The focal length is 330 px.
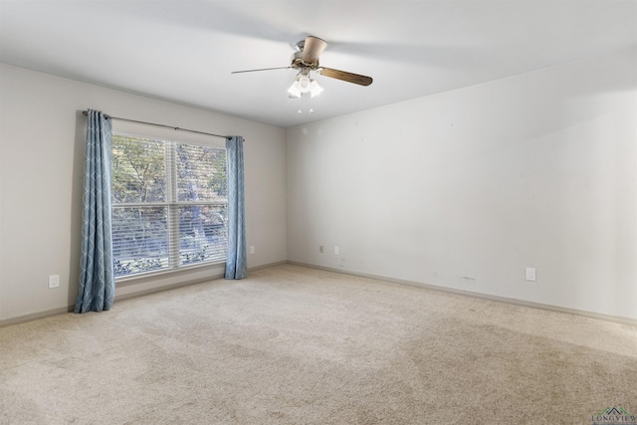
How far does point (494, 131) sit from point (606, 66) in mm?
1025

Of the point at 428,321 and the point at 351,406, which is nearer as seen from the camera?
the point at 351,406

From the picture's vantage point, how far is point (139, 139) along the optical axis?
394 centimetres

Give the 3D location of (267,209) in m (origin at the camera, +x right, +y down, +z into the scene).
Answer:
(-0.86, -0.05, 5.45)

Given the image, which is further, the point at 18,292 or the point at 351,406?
the point at 18,292

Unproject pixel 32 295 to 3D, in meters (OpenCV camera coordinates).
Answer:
(-2.77, 0.80, 3.15)

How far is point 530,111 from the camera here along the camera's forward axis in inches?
131

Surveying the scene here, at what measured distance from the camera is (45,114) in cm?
322

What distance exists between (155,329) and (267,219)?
9.15 feet

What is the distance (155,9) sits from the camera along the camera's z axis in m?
2.17

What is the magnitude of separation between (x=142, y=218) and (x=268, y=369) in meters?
2.72

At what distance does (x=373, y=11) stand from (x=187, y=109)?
305 centimetres

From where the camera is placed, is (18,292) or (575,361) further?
(18,292)

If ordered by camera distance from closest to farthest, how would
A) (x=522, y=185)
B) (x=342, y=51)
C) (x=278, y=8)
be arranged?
1. (x=278, y=8)
2. (x=342, y=51)
3. (x=522, y=185)

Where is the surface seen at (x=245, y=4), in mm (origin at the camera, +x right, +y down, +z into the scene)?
(-480, -1365, 2141)

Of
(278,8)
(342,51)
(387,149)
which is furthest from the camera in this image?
(387,149)

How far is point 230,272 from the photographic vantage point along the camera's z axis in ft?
15.5

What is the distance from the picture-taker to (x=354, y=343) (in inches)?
101

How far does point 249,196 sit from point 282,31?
9.93 ft

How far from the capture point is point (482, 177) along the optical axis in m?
3.69

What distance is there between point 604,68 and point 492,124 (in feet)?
3.26

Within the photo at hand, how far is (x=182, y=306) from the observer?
11.6 ft

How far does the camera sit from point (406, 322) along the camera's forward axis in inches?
118
